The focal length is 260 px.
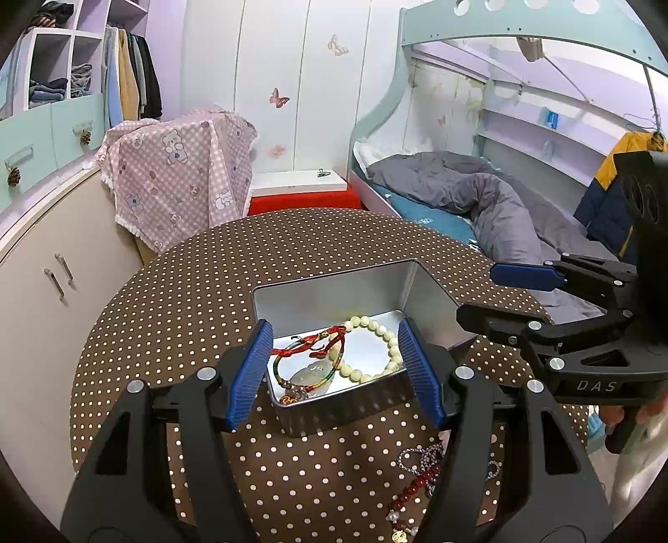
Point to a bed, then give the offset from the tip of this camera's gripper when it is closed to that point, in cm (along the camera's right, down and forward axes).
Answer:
(480, 201), offset (66.3, -29.7, 89.6)

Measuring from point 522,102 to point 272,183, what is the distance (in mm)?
1908

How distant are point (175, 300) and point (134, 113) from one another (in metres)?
1.14

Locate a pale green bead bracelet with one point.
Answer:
(375,334)

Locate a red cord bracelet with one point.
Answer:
[317, 338]

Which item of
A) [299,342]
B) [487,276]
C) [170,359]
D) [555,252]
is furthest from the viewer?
[555,252]

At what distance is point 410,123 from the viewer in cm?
162.2

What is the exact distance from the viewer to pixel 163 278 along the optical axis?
0.880 ft

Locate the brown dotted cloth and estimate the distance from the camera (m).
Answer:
(187,301), 0.246 m

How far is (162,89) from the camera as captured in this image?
968mm

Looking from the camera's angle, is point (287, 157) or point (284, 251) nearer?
point (284, 251)

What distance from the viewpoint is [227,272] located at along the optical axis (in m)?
0.29

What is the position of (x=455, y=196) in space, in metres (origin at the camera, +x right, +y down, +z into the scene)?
(0.581, -0.299, 1.124)

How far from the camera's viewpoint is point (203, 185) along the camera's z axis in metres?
0.82

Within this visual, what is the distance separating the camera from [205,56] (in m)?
1.01

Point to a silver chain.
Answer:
(417,455)

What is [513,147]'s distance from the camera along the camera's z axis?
4.724 feet

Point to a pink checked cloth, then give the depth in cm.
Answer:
(179, 176), 77.8 cm

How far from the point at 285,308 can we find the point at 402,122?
1803 millimetres

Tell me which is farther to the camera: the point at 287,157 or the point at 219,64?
the point at 287,157

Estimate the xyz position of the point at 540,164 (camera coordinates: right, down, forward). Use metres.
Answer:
(1.425, -0.650, 1.279)

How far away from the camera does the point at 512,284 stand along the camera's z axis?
6.34 inches

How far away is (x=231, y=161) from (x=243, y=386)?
1.22 metres
